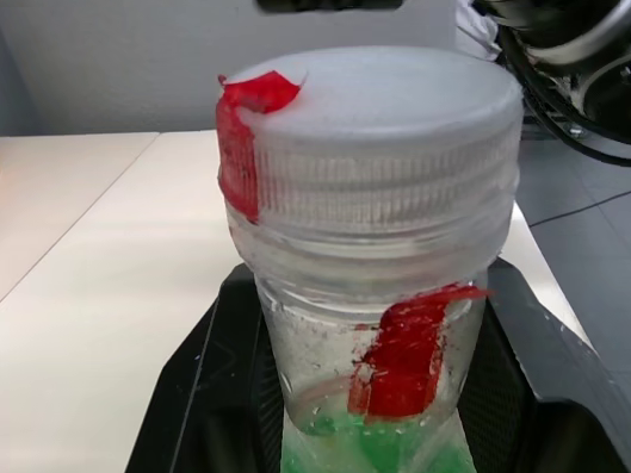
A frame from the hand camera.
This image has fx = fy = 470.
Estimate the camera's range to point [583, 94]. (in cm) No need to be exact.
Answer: 23 cm
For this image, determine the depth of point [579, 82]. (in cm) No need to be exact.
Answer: 23 cm
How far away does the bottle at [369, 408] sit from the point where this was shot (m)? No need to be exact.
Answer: 0.07 m
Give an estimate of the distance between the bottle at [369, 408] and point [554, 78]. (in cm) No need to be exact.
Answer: 23 cm
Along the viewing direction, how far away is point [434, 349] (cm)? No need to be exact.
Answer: 6 cm
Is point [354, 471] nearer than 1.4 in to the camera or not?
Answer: No
